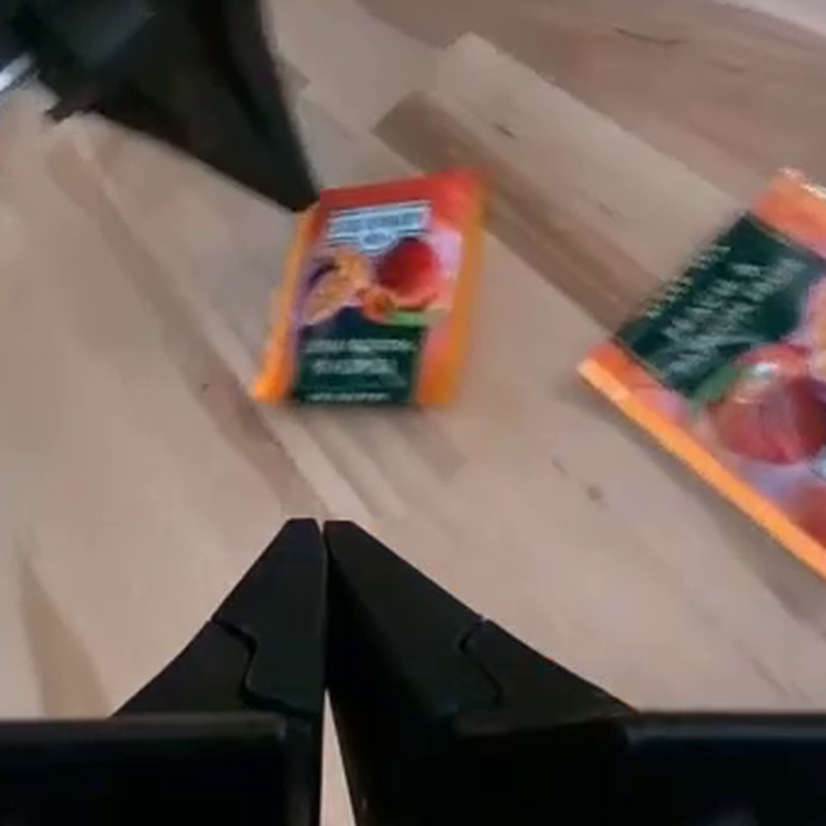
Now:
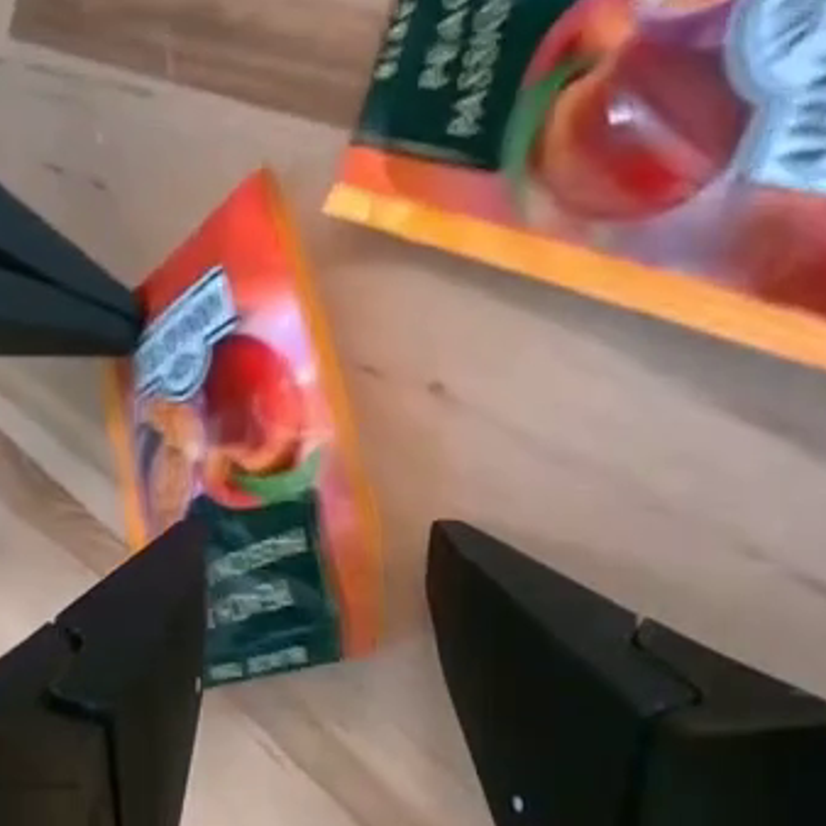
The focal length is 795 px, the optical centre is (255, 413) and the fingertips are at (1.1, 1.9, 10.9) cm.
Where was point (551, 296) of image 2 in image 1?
[688, 477]
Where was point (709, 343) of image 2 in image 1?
[759, 536]
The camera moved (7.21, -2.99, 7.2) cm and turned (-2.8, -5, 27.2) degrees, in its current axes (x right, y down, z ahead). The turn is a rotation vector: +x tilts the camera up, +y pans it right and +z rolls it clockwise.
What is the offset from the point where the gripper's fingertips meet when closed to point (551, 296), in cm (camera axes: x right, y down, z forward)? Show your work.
Same point in image 1: (688, 477)
Lens distortion: small
With the camera's turn undone = (688, 477) rotated by (2.8, 5, -27.2) degrees = (753, 209)
Parallax in x = 753 − 551 = 202 px
Pixels from centre = 753 − 255 = 498 px
Depth = (focal length × move right − pixels from centre × move ahead) / parallax = (795 × 7.21 − 498 × 7.2) / 202 = (5731.95 − 3585.6) / 202 = 2146.35 / 202 = 10.6 cm
Right of the camera = (x − centre x) × depth / focal length = (551 − 255) × 10.6 / 795 = 3.9 cm
Down from the camera = (y − centre y) × depth / focal length = (296 − 413) × 10.6 / 795 = -1.6 cm
Offset = (right, down, depth) − fingertips = (3.9, -1.6, 10.6) − (1.1, 1.9, 10.9) = (2.8, -3.5, -0.3) cm
Between the fingers? no
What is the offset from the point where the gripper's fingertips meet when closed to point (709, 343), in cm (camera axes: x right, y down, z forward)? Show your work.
Same point in image 1: (759, 536)
Lens distortion: small
With the camera's turn undone = (759, 536) rotated by (2.8, 5, -27.2) degrees = (852, 229)
Parallax in x = 852 − 709 = 143 px
Pixels from centre = 852 − 255 = 597 px
Depth = (focal length × move right − pixels from centre × move ahead) / parallax = (795 × 7.21 − 597 × 7.2) / 143 = (5731.95 − 4298.4) / 143 = 1433.55 / 143 = 10.0 cm
Right of the camera = (x − centre x) × depth / focal length = (709 − 255) × 10.0 / 795 = 5.7 cm
Down from the camera = (y − centre y) × depth / focal length = (343 − 413) × 10.0 / 795 = -0.9 cm
Offset = (right, down, depth) − fingertips = (5.7, -0.9, 10.0) − (1.1, 1.9, 10.9) = (4.6, -2.8, -0.9) cm
Between the fingers? no
